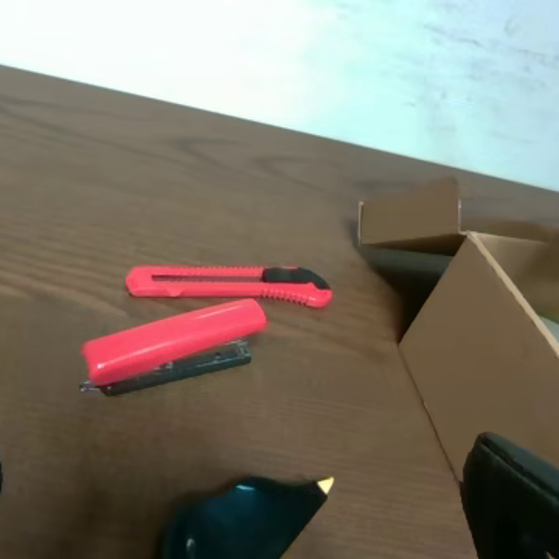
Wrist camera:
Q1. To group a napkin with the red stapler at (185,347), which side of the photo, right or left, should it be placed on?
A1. left

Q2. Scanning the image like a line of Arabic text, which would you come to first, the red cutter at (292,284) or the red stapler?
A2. the red cutter

